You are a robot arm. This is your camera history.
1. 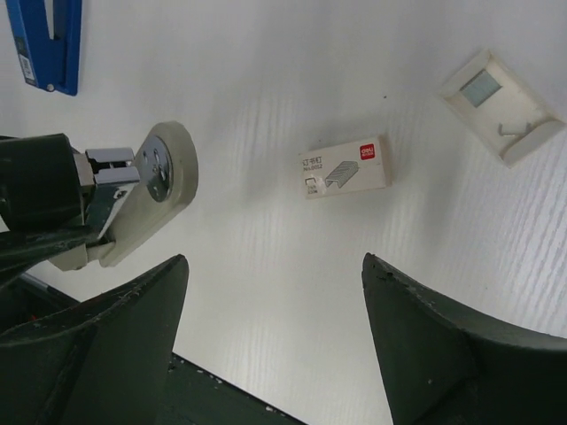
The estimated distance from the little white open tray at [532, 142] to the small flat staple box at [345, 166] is 10 cm.
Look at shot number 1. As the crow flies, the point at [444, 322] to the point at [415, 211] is 14 cm.
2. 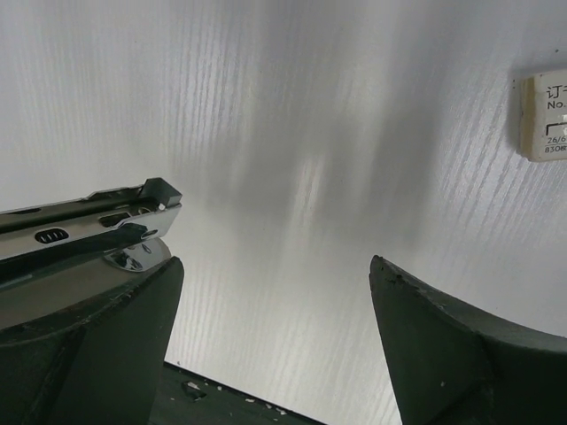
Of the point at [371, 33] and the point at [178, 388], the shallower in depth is the point at [371, 33].
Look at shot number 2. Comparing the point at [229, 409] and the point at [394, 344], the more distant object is the point at [229, 409].
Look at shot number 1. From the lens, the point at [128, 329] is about 9 cm away.
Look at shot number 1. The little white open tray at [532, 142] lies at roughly 18 cm from the camera.
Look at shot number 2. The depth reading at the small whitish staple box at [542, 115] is 12 cm.
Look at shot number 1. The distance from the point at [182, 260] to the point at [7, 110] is 41 cm.
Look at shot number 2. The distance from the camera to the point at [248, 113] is 16 cm.
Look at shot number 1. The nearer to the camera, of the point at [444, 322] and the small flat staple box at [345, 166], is the point at [444, 322].
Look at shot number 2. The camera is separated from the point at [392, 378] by 12 cm.
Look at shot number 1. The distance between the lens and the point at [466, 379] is 7 cm.
